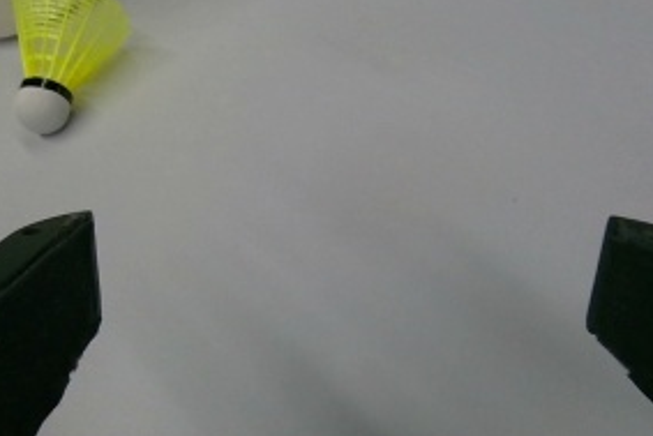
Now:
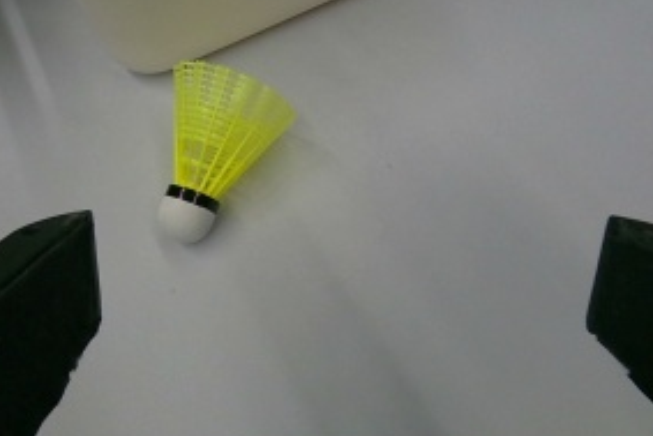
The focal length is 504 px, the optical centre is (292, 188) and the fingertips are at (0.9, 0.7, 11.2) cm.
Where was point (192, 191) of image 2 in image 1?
[40, 78]
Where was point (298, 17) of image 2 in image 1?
out of view
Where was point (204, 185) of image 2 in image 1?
[51, 73]
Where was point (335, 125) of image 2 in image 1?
[174, 33]
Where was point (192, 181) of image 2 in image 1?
[40, 71]
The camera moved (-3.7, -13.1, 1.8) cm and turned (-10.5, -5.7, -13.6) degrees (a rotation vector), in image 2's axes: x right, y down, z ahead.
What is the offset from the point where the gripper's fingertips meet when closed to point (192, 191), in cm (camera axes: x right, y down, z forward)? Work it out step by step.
Match in image 1: (40, 78)
Lens distortion: small
Corrected for the turn = (40, 78) rotated by (10.5, 5.7, 13.6) degrees = (129, -70)
Parallax in y = -70 - 191 = -261 px
Pixels from centre = -70 - 188 = -258 px
Depth = (focal length × move down - pixels from centre × move ahead) / parallax = (504 × (-13.1) - (-258) × 1.8) / (-261) = (-6602.4 - (-464.4)) / (-261) = -6138 / (-261) = 23.5 cm
Right of the camera = (x - centre x) × depth / focal length = (192 - 292) × 23.5 / 504 = -4.7 cm
Down from the camera = (y - centre y) × depth / focal length = (191 - 188) × 23.5 / 504 = 0.1 cm
Offset = (right, down, depth) - fingertips = (-4.7, 0.1, 23.5) - (0.9, 0.7, 11.2) = (-5.6, -0.6, 12.3) cm
Is that point where the fingertips would close? no
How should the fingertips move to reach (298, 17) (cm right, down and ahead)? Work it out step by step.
Match in image 1: out of view, so can't triangulate
Depth ≈ 33.0 cm
Right of the camera = (x - centre x) × depth / focal length = (298 - 292) × 33.0 / 504 = 0.4 cm
Down from the camera = (y - centre y) × depth / focal length = (17 - 188) × 33.0 / 504 = -11.2 cm
Offset = (right, down, depth) - fingertips = (0.4, -11.2, 33.0) - (0.9, 0.7, 11.2) = (-0.5, -11.9, 21.8) cm
Is that point where the fingertips would close? no
